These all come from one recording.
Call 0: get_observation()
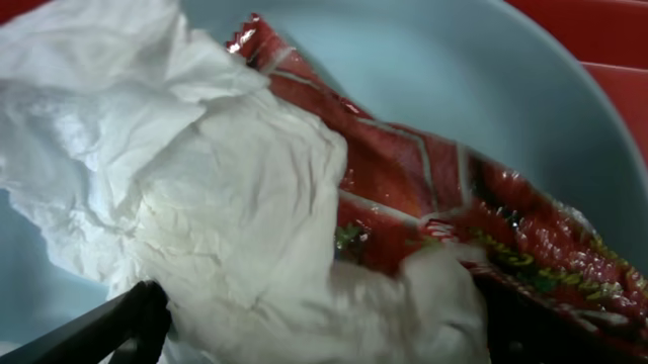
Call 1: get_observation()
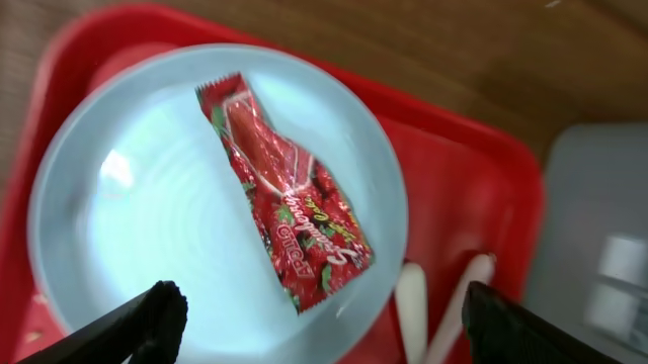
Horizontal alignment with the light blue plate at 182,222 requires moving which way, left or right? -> left
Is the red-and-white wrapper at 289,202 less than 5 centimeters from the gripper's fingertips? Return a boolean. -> false
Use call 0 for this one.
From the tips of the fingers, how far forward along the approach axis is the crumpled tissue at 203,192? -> 0.6 centimeters
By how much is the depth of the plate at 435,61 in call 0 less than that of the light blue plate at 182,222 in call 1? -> 9.0 centimeters
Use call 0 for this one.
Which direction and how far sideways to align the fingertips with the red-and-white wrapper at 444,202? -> right: 3.5 centimeters
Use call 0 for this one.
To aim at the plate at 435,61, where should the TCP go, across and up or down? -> right: 3.3 centimeters and up: 6.2 centimeters
